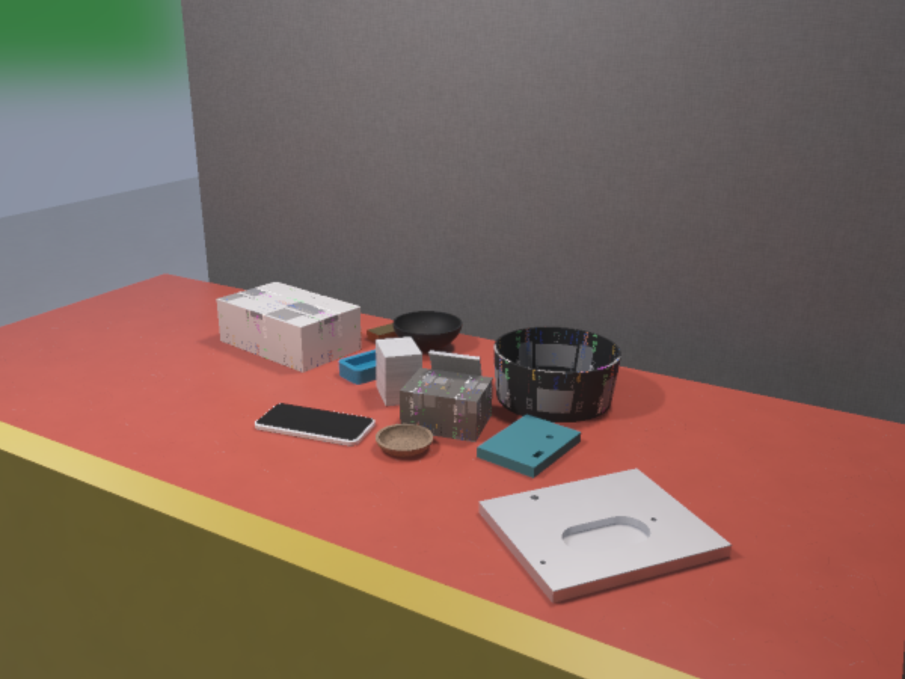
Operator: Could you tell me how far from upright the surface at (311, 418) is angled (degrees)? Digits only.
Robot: 90
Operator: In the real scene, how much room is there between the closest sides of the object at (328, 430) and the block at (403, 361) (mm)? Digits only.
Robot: 51
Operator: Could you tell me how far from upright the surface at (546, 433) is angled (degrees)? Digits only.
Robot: 89
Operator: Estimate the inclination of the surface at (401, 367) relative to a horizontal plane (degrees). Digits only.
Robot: 90
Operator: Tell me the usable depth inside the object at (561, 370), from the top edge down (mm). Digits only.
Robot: 64
